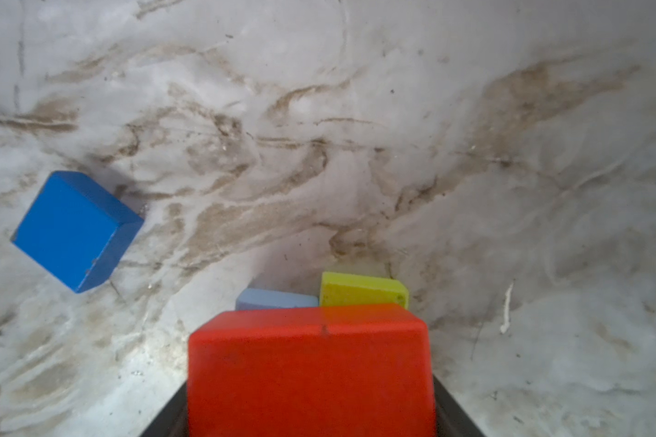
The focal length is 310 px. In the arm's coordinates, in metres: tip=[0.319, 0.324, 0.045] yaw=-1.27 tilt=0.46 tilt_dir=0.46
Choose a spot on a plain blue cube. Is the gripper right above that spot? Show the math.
Plain blue cube: pixel (77, 228)
Where the gripper would land: (307, 384)
Gap right in the image ≈ -0.081 m
Gap up in the image ≈ 0.044 m
Image right, in the arm's axes = (cos(yaw), sin(yaw)) = (cos(-1.27), sin(-1.27)) = (0.296, -0.955)
Image up, in the arm's axes = (-sin(yaw), cos(yaw)) = (0.955, 0.296)
Move = gap right · image right + gap up · image up = -0.081 · (0.296, -0.955) + 0.044 · (0.955, 0.296) = (0.018, 0.090) m
New position = tip + move = (0.319, 0.324) + (0.018, 0.090) = (0.337, 0.414) m
Distance to move = √(0.018² + 0.090²) = 0.092 m
Lined up (within 0.02 m)? 0.092 ≥ 0.02, so no
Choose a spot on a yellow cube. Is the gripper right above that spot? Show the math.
Yellow cube: pixel (347, 289)
Where the gripper would land: (307, 384)
Gap right in the image ≈ 0.013 m
Gap up in the image ≈ 0.024 m
Image right, in the arm's axes = (cos(yaw), sin(yaw)) = (cos(-1.27), sin(-1.27)) = (0.296, -0.955)
Image up, in the arm's axes = (-sin(yaw), cos(yaw)) = (0.955, 0.296)
Move = gap right · image right + gap up · image up = 0.013 · (0.296, -0.955) + 0.024 · (0.955, 0.296) = (0.027, -0.005) m
New position = tip + move = (0.319, 0.324) + (0.027, -0.005) = (0.346, 0.319) m
Distance to move = √(0.027² + (-0.005)²) = 0.027 m
Lined up (within 0.02 m)? 0.027 ≥ 0.02, so no
